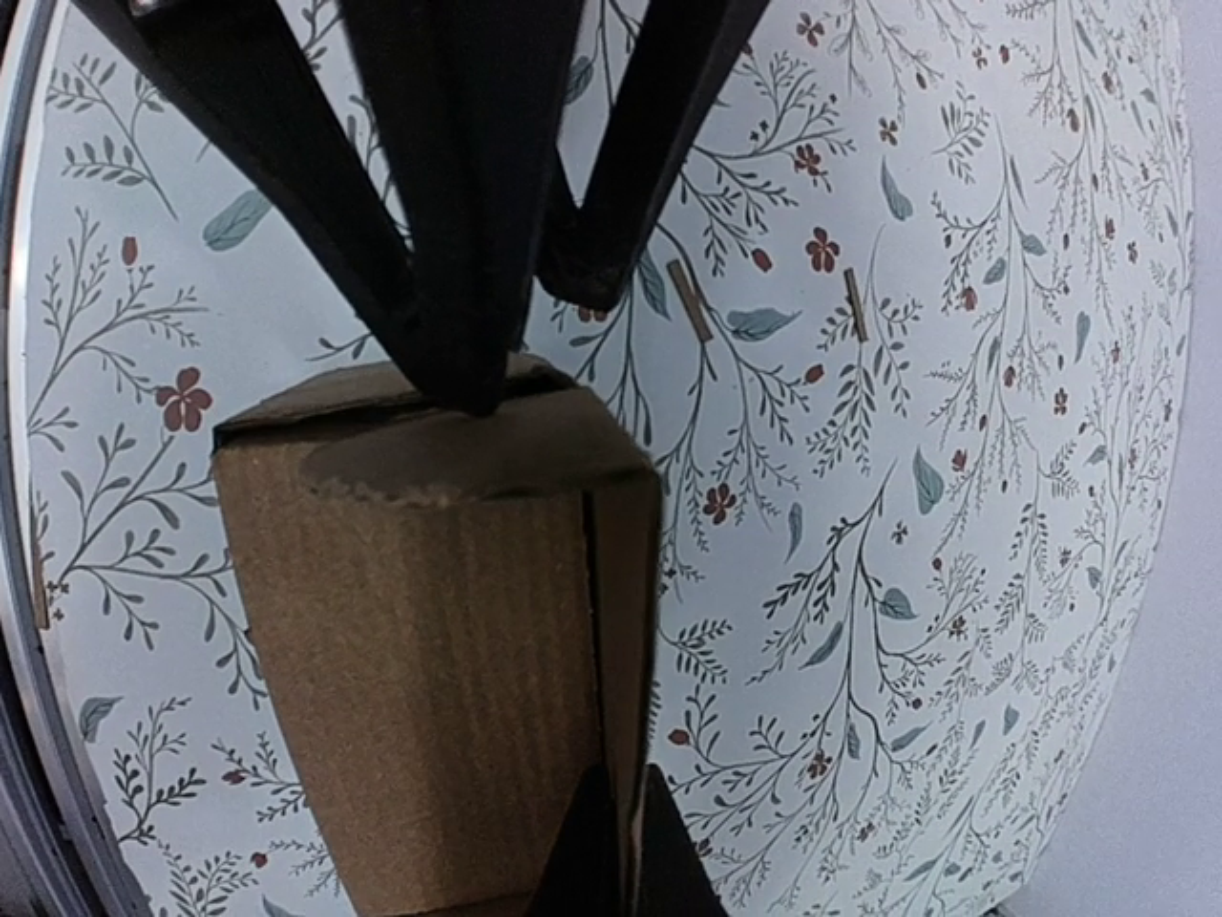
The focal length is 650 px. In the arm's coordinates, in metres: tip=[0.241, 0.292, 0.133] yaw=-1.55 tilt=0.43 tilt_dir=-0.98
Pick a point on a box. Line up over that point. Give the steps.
Box: pixel (447, 572)
Going straight down, the gripper lands at: (479, 547)
Gap right in the picture: about -0.021 m
Gap up in the picture: about 0.037 m (as if seen from straight overhead; perspective puts the point's pixel below the landing spot)
Picture right, in the arm's axes = (cos(yaw), sin(yaw)) = (cos(-1.55), sin(-1.55)) = (0.021, -1.000)
Picture up, in the arm's axes = (-sin(yaw), cos(yaw)) = (1.000, 0.021)
Move = gap right * picture right + gap up * picture up = -0.021 * (0.021, -1.000) + 0.037 * (1.000, 0.021) = (0.037, 0.022) m
Goal = tip + move = (0.241, 0.292) + (0.037, 0.022) = (0.278, 0.314) m
Distance to move = sqrt(0.037^2 + 0.022^2) = 0.043 m
Lined up to begin with (within 0.02 m)? 0.043 >= 0.02, so no
